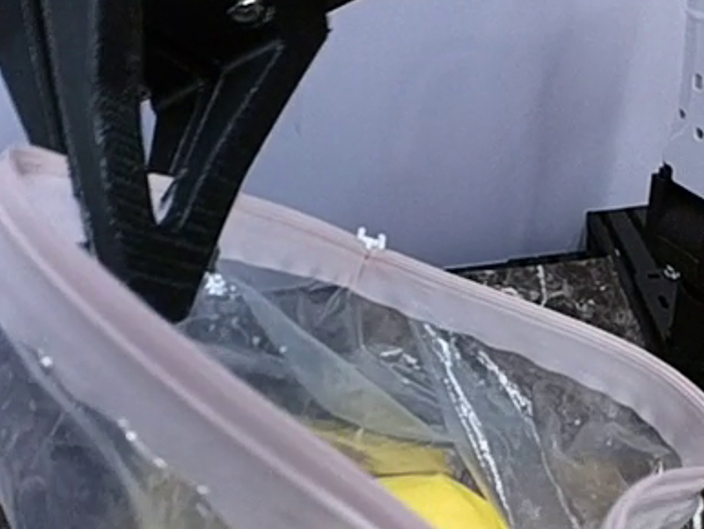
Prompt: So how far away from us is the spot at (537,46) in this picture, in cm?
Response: Around 52.1 centimeters.

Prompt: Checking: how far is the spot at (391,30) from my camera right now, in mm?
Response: Around 525 millimeters.

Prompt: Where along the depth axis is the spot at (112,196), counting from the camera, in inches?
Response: Around 3.6 inches.

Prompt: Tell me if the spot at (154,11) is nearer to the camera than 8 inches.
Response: Yep.

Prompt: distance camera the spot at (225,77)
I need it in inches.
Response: Around 4.9 inches.

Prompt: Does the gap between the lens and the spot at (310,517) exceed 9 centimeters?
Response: Nope.

